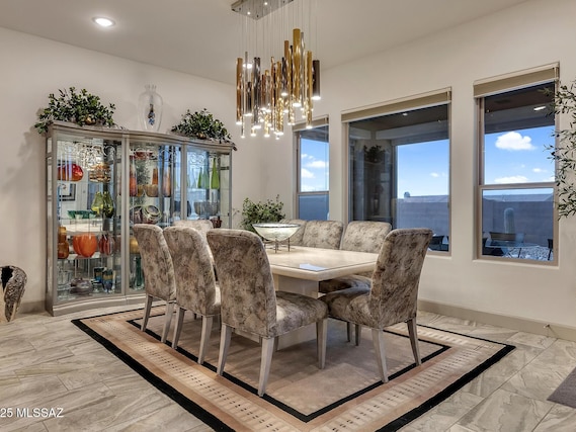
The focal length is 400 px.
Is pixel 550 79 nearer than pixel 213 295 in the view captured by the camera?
No

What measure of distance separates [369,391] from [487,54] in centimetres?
316

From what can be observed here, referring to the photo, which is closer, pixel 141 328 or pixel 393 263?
pixel 393 263

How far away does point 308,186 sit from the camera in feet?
18.3

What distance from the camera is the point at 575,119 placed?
299cm

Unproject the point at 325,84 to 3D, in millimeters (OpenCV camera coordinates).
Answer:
(482, -1685, 5144)

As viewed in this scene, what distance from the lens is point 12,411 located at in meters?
2.19

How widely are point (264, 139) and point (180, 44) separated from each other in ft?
6.73

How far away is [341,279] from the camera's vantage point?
3.43m

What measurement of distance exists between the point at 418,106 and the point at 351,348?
260 centimetres

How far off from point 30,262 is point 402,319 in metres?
3.80

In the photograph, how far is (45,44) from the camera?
4.29m

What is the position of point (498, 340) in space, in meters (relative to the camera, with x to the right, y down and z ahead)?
(1.73, 1.02, 3.26)

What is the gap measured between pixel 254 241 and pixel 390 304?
94 centimetres

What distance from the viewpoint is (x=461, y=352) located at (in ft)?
9.81

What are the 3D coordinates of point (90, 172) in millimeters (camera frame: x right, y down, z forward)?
(-2127, -470, 4412)

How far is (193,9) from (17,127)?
2.19m

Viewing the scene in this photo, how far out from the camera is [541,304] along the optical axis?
3371 mm

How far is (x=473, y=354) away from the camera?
2.94 metres

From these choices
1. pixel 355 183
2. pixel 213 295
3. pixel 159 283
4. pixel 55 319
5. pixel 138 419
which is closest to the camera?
pixel 138 419

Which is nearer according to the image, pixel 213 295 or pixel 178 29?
pixel 213 295

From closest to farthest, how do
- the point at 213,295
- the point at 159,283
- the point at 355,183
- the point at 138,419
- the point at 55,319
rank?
the point at 138,419 < the point at 213,295 < the point at 159,283 < the point at 55,319 < the point at 355,183

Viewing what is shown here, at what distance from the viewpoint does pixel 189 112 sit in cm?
534
